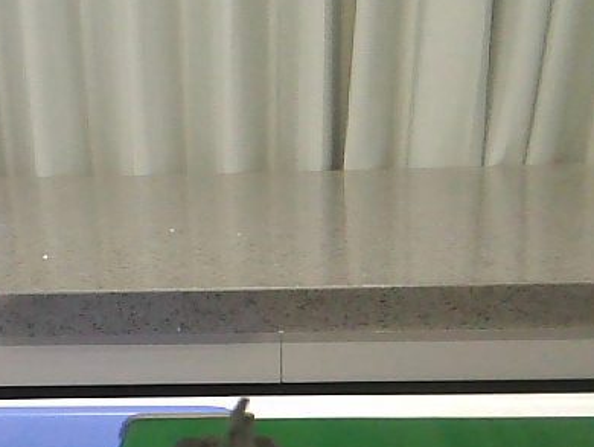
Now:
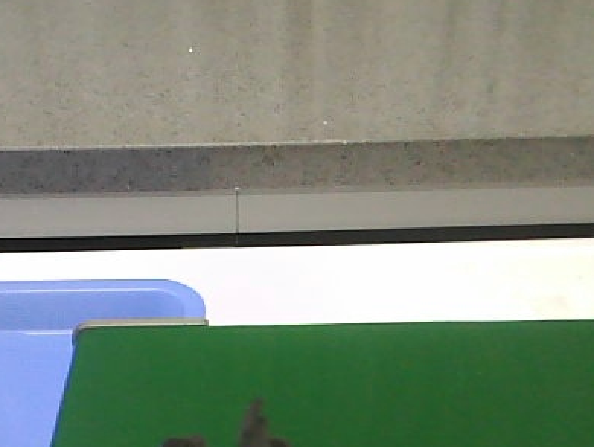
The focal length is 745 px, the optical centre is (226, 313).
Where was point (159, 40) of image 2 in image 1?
[211, 229]
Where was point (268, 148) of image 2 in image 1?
[311, 292]
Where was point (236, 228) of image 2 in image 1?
[280, 377]
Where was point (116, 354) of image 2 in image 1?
[161, 442]
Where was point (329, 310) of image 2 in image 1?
hidden
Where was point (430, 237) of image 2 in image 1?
[473, 386]
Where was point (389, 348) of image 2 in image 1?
[437, 441]
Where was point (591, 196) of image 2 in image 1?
out of view
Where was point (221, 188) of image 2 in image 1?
[266, 332]
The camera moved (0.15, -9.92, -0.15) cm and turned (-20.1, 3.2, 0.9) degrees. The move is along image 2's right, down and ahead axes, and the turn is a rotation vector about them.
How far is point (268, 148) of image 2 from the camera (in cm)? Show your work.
In image 1: (311, 292)
Lens distortion: small
Without the rotation = (311, 292) rotated by (20.1, -3.2, -0.9) degrees = (271, 16)
Disparity in y = 16 − 148 = -132 px
Pixels from centre = 16 − 313 = -297 px
Depth = (focal length × move down − pixels from centre × move ahead) ÷ disparity = (745 × (-9.92) − (-297) × (-0.15)) ÷ (-132) = (-7390.4 − 44.55) ÷ (-132) = -7434.95 ÷ (-132) = 56.3 cm
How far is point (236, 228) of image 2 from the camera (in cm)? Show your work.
In image 1: (280, 377)
Lens distortion: small
Without the rotation = (280, 377) rotated by (20.1, -3.2, -0.9) degrees = (238, 110)
Disparity in y = 110 − 228 = -118 px
Pixels from centre = 110 − 313 = -203 px
Depth = (focal length × move down − pixels from centre × move ahead) ÷ disparity = (745 × (-9.92) − (-203) × (-0.15)) ÷ (-118) = (-7390.4 − 30.45) ÷ (-118) = -7420.85 ÷ (-118) = 62.9 cm
